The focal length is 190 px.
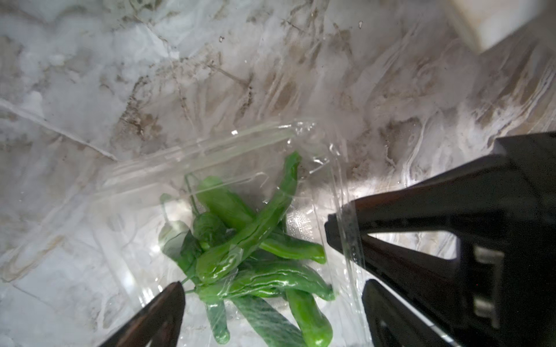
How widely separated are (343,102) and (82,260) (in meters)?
0.26

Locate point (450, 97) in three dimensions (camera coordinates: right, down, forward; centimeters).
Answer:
(13.9, -6.0, 15.4)

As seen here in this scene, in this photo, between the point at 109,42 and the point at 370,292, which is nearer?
the point at 370,292

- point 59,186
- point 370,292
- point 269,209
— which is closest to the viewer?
point 370,292

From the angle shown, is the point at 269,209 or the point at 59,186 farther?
the point at 59,186

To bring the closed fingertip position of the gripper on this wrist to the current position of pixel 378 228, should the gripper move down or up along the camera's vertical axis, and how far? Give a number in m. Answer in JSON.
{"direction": "up", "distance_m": 0.027}

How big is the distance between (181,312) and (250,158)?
0.10 metres

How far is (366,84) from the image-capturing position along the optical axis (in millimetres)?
151

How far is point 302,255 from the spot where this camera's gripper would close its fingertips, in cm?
4.6

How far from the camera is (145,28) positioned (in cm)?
14.1

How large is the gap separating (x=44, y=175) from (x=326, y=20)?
0.821 ft

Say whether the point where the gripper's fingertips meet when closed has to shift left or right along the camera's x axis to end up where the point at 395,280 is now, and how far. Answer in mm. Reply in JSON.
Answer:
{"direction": "right", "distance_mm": 62}

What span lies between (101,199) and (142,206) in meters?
0.03

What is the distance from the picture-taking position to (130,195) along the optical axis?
16.4cm

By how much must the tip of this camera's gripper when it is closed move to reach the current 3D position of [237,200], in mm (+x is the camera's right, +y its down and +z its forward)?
(-28, -35, 49)

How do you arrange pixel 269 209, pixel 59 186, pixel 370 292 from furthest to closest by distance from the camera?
pixel 59 186
pixel 269 209
pixel 370 292

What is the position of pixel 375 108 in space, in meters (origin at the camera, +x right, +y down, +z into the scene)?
(0.079, -0.052, 0.154)

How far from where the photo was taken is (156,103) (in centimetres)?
15.1

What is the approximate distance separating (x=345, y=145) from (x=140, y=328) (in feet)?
0.51

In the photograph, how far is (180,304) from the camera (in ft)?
0.30

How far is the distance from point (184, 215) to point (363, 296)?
142mm

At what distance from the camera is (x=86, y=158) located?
157 millimetres

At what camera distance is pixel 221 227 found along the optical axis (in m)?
0.14

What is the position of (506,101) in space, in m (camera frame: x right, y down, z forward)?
(0.184, -0.058, 0.155)

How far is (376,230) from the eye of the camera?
0.10m

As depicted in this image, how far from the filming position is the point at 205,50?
0.474 feet
